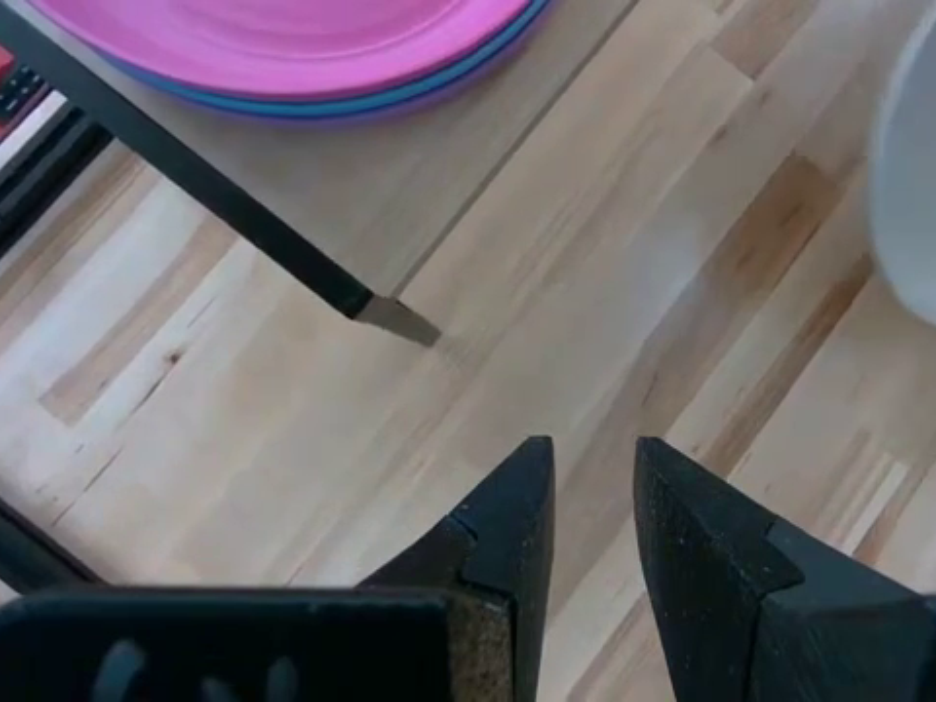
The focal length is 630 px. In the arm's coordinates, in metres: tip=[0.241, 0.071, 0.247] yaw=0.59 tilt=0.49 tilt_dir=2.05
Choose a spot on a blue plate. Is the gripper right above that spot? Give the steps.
Blue plate: at (390, 98)
Where the gripper would land: (536, 453)
Error right in the picture: about -0.054 m
Error up in the picture: about 0.111 m
Picture right, in the arm's axes = (cos(yaw), sin(yaw)) = (cos(0.59), sin(0.59)) = (0.831, 0.556)
Picture up, in the arm's axes = (-sin(yaw), cos(yaw)) = (-0.556, 0.831)
Move = error right * picture right + error up * picture up = -0.054 * (0.831, 0.556) + 0.111 * (-0.556, 0.831) = (-0.107, 0.062) m
Goal = tip + move = (0.241, 0.071) + (-0.107, 0.062) = (0.134, 0.133) m
Length of the move = sqrt((-0.107)^2 + 0.062^2) = 0.124 m
Lined up (within 0.02 m)? 0.124 >= 0.02, so no
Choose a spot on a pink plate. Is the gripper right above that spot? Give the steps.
Pink plate: at (264, 49)
Where the gripper would land: (536, 453)
Error right in the picture: about -0.094 m
Error up in the picture: about 0.126 m
Picture right, in the arm's axes = (cos(yaw), sin(yaw)) = (cos(0.59), sin(0.59)) = (0.831, 0.556)
Picture up, in the arm's axes = (-sin(yaw), cos(yaw)) = (-0.556, 0.831)
Move = error right * picture right + error up * picture up = -0.094 * (0.831, 0.556) + 0.126 * (-0.556, 0.831) = (-0.148, 0.052) m
Goal = tip + move = (0.241, 0.071) + (-0.148, 0.052) = (0.093, 0.123) m
Length of the move = sqrt((-0.148)^2 + 0.052^2) = 0.157 m
Lined up (within 0.02 m)? 0.157 >= 0.02, so no
